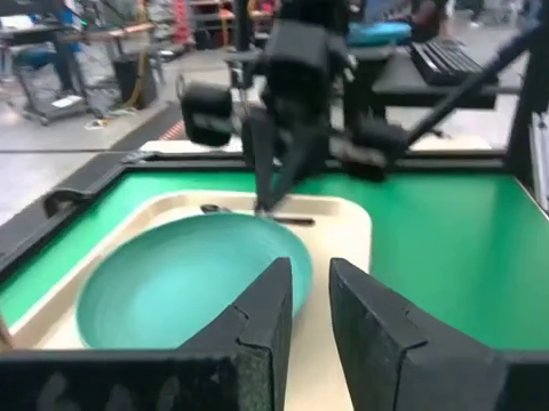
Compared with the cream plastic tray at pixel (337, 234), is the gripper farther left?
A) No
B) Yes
B
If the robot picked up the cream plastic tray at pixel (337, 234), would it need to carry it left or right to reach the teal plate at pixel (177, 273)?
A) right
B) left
B
